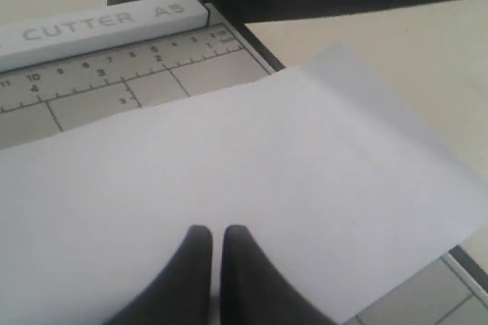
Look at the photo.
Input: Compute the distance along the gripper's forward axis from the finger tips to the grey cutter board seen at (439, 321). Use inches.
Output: approx. 0.5 inches
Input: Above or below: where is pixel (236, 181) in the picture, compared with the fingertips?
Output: above
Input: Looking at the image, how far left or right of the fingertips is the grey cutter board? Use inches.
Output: 2.6 inches to the right
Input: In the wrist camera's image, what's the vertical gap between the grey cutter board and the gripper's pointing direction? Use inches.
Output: 1.0 inches down
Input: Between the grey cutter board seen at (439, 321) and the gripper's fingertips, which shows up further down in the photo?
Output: the grey cutter board seen at (439, 321)
